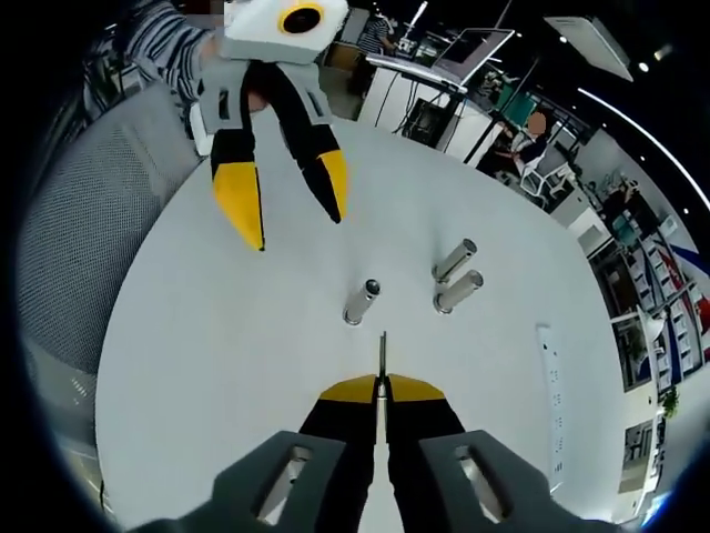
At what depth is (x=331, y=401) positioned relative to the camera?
0.260 feet

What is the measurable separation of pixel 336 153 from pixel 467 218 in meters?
0.32

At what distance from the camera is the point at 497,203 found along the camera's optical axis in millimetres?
486

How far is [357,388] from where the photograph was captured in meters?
0.09

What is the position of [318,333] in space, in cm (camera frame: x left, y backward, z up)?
(4.5, -20.4, -5.5)

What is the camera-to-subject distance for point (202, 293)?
7.13 inches

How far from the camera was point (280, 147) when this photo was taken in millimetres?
330

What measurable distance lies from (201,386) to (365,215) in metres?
0.27

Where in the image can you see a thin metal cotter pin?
(382, 353)

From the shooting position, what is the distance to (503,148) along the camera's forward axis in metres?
1.83

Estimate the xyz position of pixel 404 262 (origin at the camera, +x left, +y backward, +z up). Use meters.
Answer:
(-0.043, -0.282, 0.012)

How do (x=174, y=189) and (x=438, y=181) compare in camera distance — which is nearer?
(x=174, y=189)

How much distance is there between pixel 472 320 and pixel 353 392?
228 mm

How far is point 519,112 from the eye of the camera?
112.0 cm

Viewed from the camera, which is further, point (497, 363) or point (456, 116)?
point (456, 116)

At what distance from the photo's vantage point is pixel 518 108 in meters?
1.11

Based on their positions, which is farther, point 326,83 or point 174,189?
point 326,83

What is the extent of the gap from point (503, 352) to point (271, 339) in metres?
0.28
